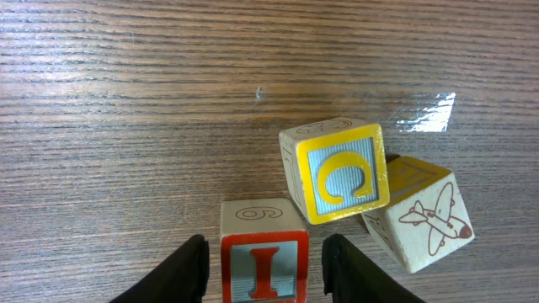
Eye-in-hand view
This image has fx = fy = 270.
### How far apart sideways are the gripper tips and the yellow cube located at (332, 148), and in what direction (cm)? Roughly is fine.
Right 2 cm

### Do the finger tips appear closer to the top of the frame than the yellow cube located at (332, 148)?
No

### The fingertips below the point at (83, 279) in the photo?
No

